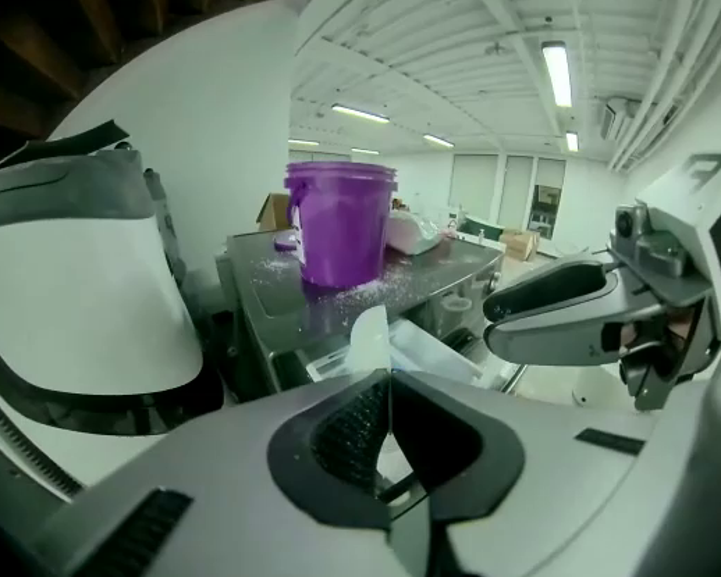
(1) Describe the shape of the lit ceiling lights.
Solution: Long, thin and straight
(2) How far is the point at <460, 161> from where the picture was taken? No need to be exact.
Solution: 4.7 m
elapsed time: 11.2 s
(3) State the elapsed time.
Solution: 11.2 s
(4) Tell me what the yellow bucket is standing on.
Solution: The bucket is purple, not yellow; it's on a metal table.
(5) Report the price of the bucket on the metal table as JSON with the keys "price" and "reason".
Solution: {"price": null, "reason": "The photo doesn't show what it cost, so I can't tell."}
